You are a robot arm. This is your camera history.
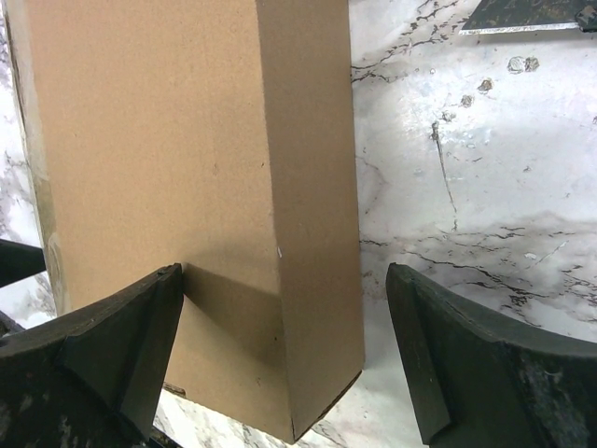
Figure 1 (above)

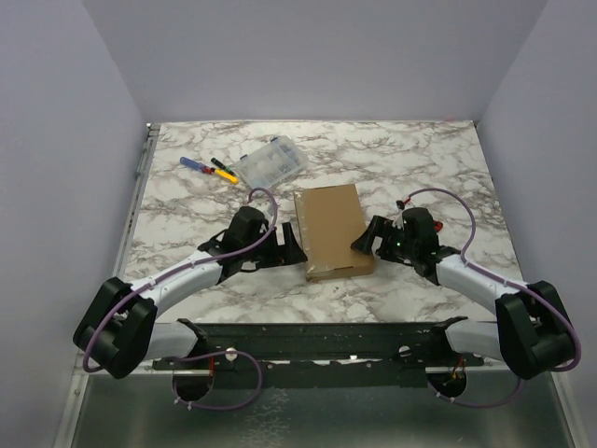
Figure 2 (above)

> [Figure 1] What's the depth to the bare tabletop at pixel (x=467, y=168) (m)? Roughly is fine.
0.14
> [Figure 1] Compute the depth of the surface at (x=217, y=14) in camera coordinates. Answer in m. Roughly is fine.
0.12
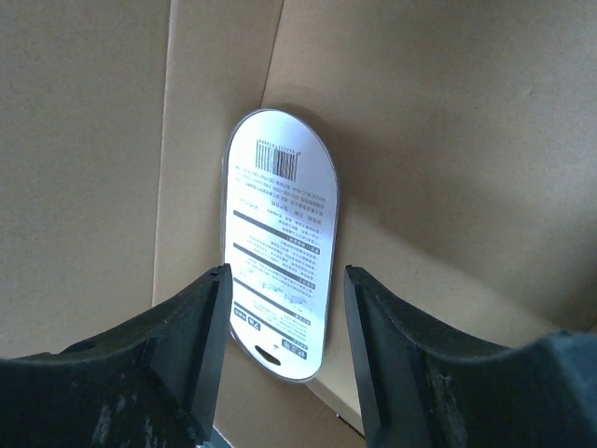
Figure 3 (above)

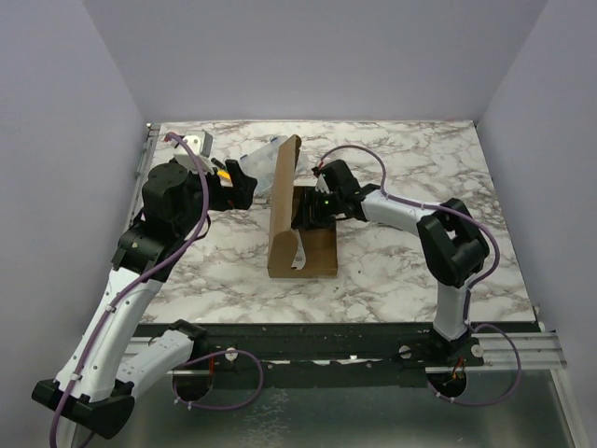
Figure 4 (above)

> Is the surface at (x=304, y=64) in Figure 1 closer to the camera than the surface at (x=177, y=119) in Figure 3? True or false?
true
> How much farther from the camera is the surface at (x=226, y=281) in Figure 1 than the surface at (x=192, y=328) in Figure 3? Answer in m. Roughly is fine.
0.04
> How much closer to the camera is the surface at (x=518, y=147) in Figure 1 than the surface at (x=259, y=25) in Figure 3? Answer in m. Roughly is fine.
0.04
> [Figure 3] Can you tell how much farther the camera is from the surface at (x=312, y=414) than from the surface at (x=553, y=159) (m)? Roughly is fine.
0.11
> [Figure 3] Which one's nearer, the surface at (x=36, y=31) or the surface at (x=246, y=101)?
surface at (x=36, y=31)
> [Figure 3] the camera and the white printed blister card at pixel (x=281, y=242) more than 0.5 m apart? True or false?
false
